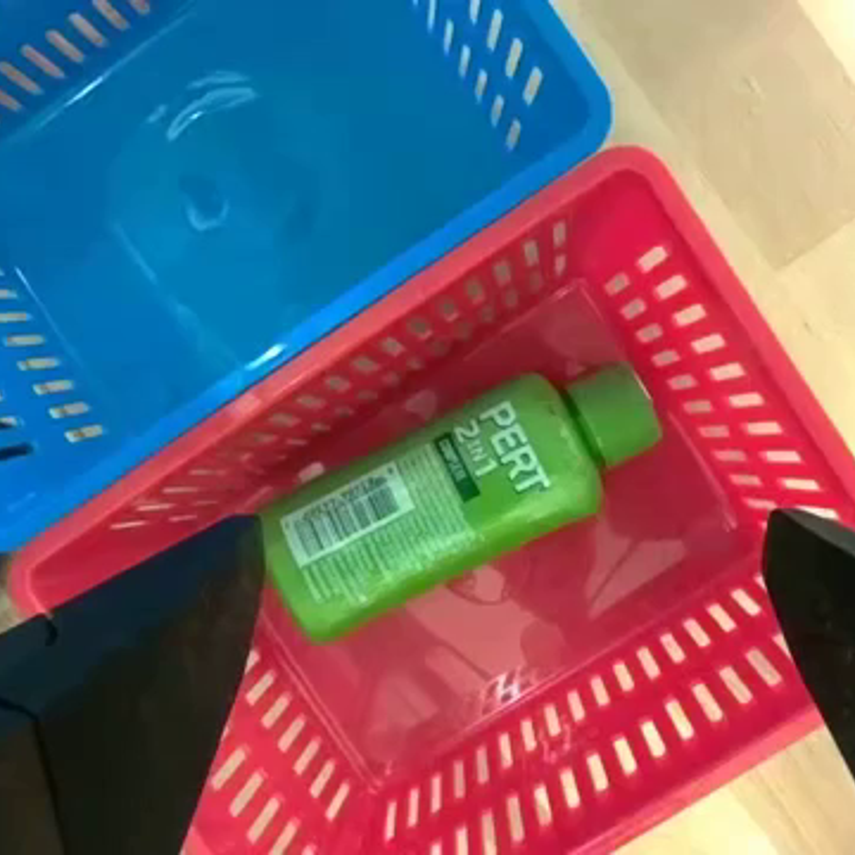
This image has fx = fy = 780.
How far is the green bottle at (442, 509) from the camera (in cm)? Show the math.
True size ≈ 3.4 cm
Opposite edges: (407, 437), (470, 567)
Size in pixels = sqrt((470 - 407)^2 + (567 - 437)^2) = 144 px
Distance = focal length * true size / size in pixels = 780 * 3.4 / 144 = 18.4 cm
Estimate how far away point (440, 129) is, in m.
0.196
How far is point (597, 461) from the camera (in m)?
0.182
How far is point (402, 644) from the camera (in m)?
0.207
